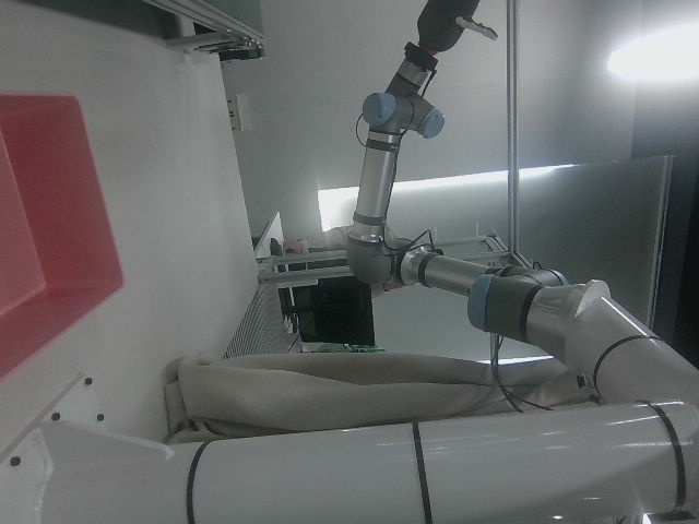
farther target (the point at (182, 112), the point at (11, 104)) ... The point at (182, 112)
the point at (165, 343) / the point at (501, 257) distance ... 1201 millimetres
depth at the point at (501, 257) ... 1773 millimetres
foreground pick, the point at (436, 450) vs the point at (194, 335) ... The point at (436, 450)
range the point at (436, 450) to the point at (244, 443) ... 233 millimetres
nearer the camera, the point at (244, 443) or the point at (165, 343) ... The point at (244, 443)
